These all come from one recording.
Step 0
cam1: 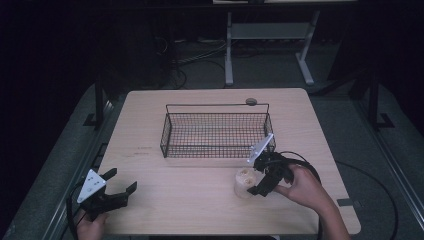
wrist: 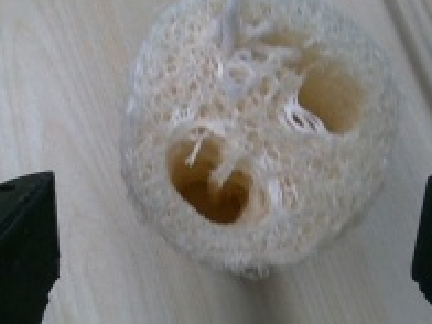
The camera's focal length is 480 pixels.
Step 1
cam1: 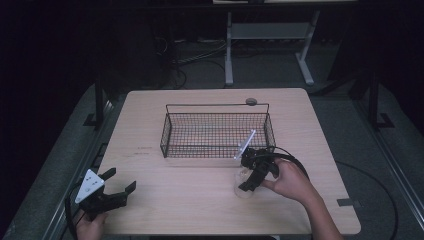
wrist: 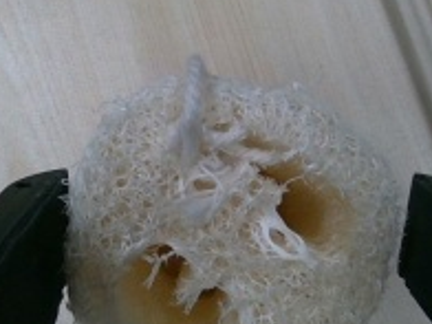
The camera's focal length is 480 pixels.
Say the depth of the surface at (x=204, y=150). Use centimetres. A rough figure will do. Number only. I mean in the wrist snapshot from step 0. 11
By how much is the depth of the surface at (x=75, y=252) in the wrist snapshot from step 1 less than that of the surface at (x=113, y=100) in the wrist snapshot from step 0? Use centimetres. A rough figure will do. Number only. 11
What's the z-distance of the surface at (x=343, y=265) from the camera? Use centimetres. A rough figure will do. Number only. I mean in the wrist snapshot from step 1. 9
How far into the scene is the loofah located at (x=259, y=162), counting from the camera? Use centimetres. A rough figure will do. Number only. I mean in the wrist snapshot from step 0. 10
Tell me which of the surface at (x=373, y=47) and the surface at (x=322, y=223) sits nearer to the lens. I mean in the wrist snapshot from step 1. surface at (x=322, y=223)
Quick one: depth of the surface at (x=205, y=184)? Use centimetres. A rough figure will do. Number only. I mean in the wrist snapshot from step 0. 11
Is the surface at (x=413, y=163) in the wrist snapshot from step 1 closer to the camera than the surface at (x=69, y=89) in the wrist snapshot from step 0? Yes.
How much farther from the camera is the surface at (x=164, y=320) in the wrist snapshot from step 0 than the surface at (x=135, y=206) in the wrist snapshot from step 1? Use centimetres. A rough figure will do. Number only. 9
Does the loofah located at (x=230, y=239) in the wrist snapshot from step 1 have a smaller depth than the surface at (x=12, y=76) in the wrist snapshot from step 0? Yes.
